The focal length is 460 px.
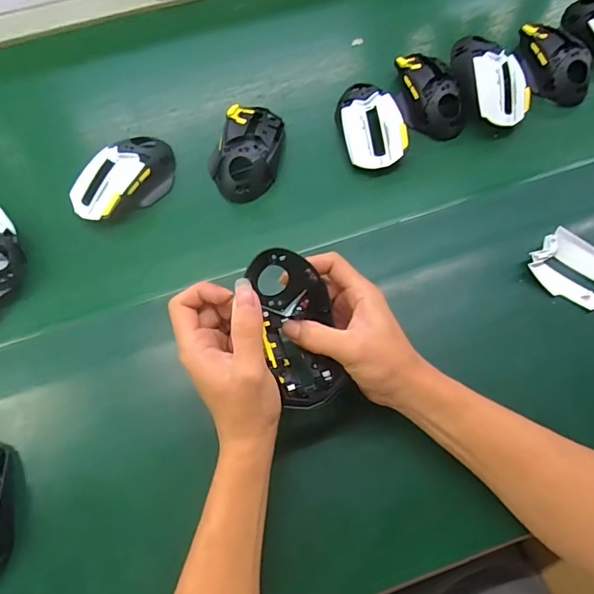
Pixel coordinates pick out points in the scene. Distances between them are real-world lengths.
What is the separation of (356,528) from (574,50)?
22.15 inches

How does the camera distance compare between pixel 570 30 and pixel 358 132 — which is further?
pixel 570 30

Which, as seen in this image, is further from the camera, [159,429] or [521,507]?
[159,429]

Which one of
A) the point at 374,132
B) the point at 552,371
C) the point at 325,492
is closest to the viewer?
the point at 325,492

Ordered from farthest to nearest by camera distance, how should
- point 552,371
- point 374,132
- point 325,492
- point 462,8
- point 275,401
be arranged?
point 462,8 > point 374,132 > point 552,371 > point 325,492 > point 275,401

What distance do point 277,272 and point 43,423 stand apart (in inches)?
10.05

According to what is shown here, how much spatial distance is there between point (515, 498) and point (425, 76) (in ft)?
1.418

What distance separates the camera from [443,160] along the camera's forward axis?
1.703 feet

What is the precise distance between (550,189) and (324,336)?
1.053 feet

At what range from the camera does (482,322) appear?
46.0 cm

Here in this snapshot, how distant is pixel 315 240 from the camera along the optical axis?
21.46 inches

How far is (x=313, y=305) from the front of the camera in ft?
1.219

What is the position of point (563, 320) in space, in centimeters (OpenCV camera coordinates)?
(25.4, 2.2, 44.2)

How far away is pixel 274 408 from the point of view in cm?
33.4

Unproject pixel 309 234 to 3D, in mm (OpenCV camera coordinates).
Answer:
(15, -73, 542)

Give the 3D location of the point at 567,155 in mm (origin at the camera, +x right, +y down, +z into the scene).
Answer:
(301, -157, 516)

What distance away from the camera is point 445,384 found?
0.355 meters

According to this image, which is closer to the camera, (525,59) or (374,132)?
(374,132)

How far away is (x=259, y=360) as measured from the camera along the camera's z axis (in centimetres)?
31.8

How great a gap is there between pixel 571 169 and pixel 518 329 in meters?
0.188

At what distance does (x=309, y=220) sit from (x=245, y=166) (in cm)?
9.9

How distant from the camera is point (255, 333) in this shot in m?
0.319

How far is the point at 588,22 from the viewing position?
0.554 meters
